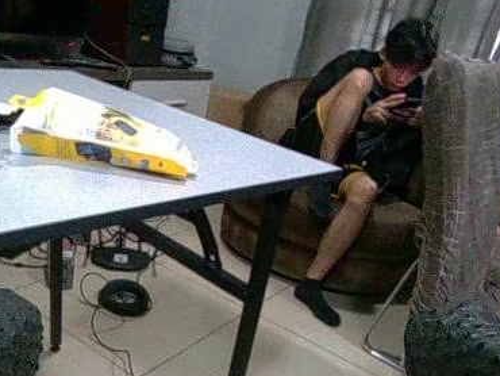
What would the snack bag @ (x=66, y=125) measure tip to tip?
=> Around 7.5 in long.
